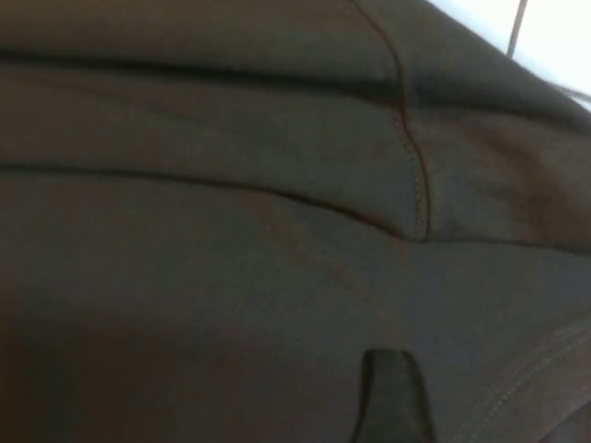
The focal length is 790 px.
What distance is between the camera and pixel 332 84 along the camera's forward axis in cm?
24.4

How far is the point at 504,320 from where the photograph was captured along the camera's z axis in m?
0.266

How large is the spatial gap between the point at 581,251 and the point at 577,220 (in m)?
0.011

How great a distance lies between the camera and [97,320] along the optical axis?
0.222 metres

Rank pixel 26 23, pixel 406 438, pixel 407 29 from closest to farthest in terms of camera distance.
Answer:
pixel 406 438 < pixel 26 23 < pixel 407 29

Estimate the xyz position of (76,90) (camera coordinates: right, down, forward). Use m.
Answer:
(-0.061, -0.036, 0.218)

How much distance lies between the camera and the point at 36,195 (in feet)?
0.707

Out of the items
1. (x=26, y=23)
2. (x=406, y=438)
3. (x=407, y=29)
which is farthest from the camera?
(x=407, y=29)

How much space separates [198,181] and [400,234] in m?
0.068

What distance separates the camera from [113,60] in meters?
0.221

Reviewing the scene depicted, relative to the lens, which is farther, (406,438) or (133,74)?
(133,74)

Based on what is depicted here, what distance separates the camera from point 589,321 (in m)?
0.276

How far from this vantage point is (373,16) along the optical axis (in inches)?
9.70

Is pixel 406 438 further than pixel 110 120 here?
No

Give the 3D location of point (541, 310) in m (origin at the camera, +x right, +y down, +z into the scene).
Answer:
(0.083, 0.030, 0.270)

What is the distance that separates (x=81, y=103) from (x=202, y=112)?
0.034m

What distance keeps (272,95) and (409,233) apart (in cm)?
6.3

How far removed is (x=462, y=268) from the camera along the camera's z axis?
0.854 feet

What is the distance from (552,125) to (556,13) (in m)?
0.038

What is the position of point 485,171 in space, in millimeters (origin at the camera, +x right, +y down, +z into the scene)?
(63, -17, 262)

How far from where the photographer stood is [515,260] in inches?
10.50

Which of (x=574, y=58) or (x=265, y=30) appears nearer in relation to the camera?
(x=265, y=30)

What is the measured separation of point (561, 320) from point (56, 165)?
0.569ft
